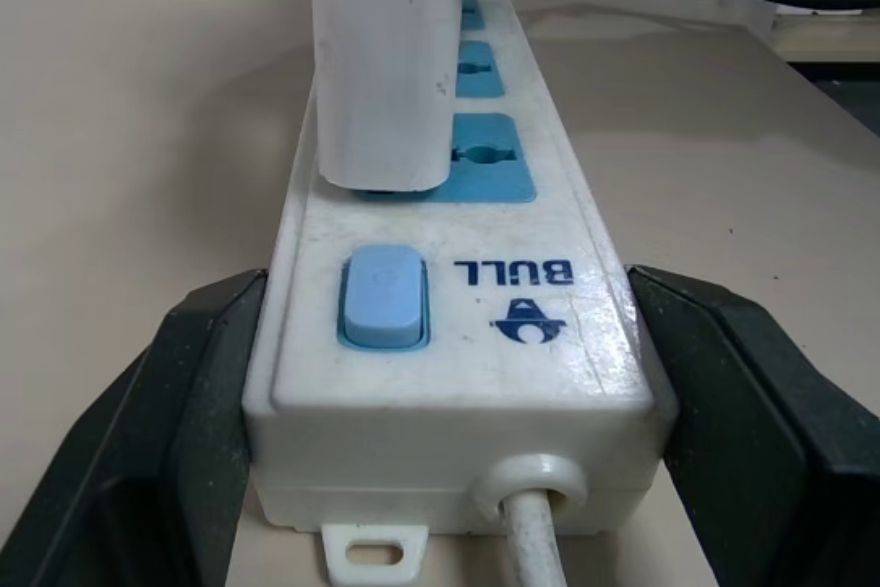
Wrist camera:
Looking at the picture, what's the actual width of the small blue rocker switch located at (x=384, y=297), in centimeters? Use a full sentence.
Measured across, the small blue rocker switch located at (x=384, y=297) comes to 1.3 cm.
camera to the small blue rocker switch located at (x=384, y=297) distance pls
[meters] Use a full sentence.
The small blue rocker switch located at (x=384, y=297) lies at roughly 0.090 m from the camera.
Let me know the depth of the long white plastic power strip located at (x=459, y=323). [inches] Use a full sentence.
The long white plastic power strip located at (x=459, y=323) has a depth from the camera of 3.6 in.
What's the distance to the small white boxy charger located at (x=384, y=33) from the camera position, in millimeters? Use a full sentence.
Seen from the camera, the small white boxy charger located at (x=384, y=33) lies at a depth of 89 mm.
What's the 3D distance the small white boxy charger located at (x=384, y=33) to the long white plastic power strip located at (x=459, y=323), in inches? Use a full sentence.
Measured in 3D, the distance from the small white boxy charger located at (x=384, y=33) to the long white plastic power strip located at (x=459, y=323) is 1.7 in.
